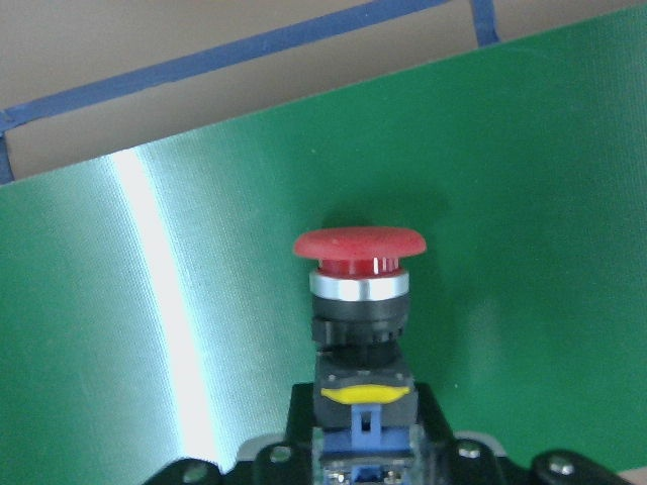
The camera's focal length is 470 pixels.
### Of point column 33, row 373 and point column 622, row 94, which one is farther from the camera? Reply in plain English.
When point column 622, row 94 and point column 33, row 373 are compared by camera distance, the farther is point column 33, row 373.

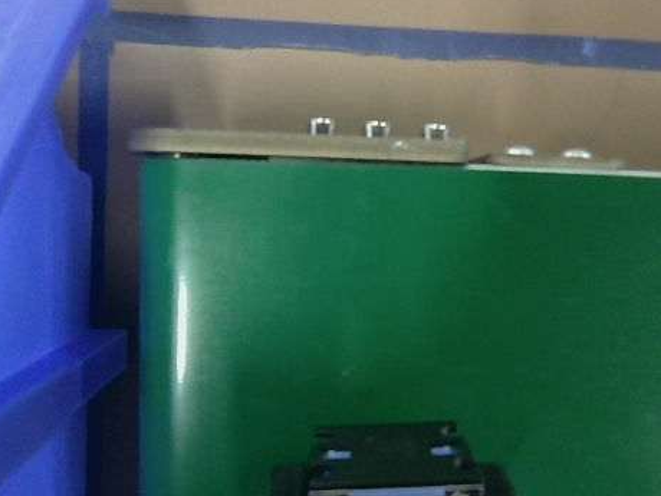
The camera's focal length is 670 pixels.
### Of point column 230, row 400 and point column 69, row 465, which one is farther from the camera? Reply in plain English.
When point column 69, row 465 and point column 230, row 400 are compared by camera distance, the farther is point column 69, row 465.

